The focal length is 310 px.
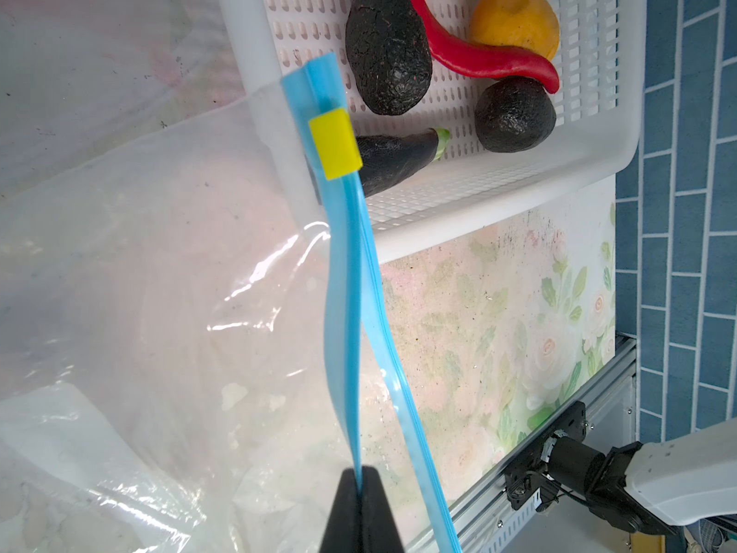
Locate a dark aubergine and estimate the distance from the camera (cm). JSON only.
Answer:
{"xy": [397, 155], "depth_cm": 23.8}

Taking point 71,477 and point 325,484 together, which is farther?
point 325,484

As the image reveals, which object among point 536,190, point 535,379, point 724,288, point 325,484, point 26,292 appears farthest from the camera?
point 724,288

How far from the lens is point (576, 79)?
0.309m

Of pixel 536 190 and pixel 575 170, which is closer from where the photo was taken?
pixel 536 190

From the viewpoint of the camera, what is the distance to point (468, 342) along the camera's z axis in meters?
0.365

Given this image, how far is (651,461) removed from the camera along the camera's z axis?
34.2 centimetres

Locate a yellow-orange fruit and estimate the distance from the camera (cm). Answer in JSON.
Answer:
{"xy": [515, 21], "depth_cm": 26.0}

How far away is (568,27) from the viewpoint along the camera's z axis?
0.303 m

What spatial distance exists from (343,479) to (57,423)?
0.203 meters

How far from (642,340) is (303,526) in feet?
2.301

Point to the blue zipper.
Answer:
[348,286]

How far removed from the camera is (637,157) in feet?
1.826

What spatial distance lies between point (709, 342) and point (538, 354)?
35.0 centimetres

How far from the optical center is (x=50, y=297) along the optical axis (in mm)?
170

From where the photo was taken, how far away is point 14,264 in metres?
0.162

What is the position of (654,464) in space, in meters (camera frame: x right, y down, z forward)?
(0.314, 0.192, 0.336)

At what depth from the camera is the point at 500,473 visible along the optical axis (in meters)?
0.423

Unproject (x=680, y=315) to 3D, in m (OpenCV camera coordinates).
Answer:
(0.550, 0.067, 0.564)
